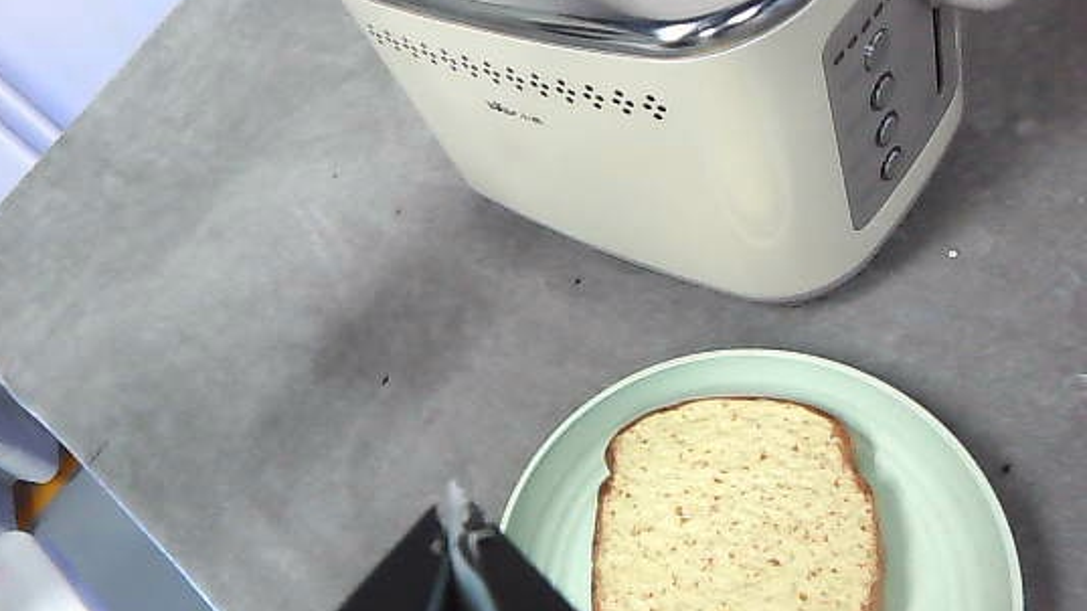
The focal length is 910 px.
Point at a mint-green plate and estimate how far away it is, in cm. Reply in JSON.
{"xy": [954, 593], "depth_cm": 33.9}
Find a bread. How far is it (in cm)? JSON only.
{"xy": [737, 569], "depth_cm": 36.0}
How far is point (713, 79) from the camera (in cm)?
30.4
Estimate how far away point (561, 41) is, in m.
0.330
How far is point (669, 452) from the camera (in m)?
0.397
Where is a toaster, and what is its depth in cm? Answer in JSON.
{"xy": [693, 67], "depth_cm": 30.2}
